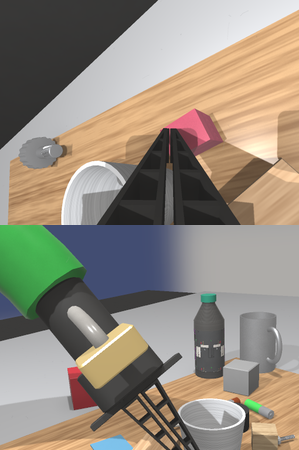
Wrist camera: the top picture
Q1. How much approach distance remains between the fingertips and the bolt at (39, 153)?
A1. ~10.4 centimeters

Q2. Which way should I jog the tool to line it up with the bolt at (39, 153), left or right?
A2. left

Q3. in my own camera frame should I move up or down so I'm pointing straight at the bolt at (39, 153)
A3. down

